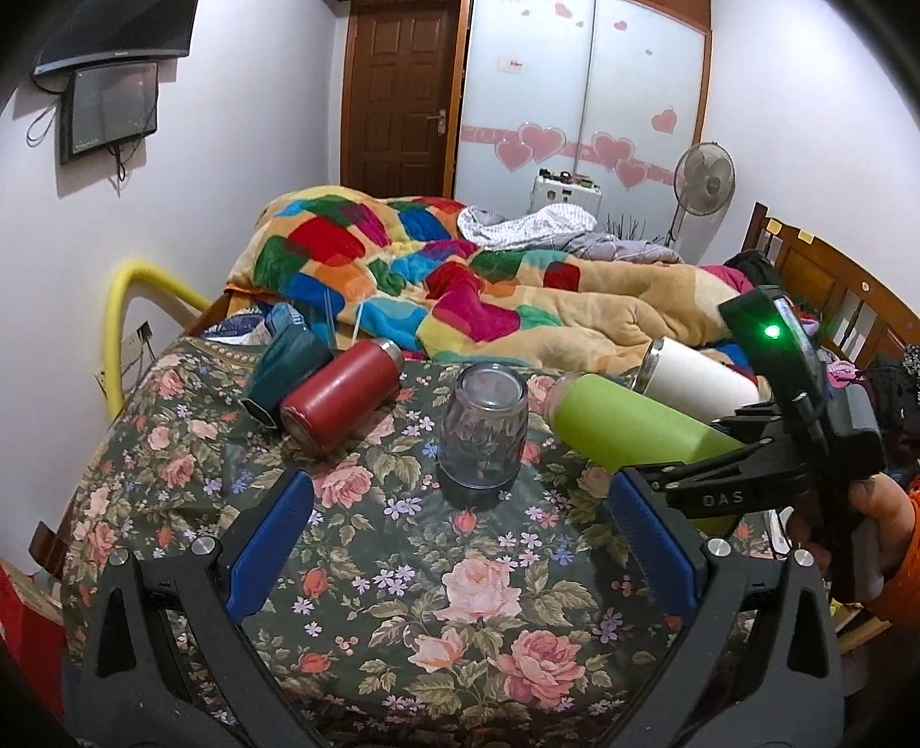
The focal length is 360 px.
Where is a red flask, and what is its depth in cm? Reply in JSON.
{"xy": [340, 404], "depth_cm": 28.7}
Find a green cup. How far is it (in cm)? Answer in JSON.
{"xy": [625, 424], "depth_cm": 23.1}
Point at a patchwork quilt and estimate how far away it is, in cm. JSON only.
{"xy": [460, 287], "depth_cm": 65.8}
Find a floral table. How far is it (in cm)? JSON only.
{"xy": [460, 588], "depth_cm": 21.8}
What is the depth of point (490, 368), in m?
0.273
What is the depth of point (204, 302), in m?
1.182
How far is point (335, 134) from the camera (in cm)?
222.6
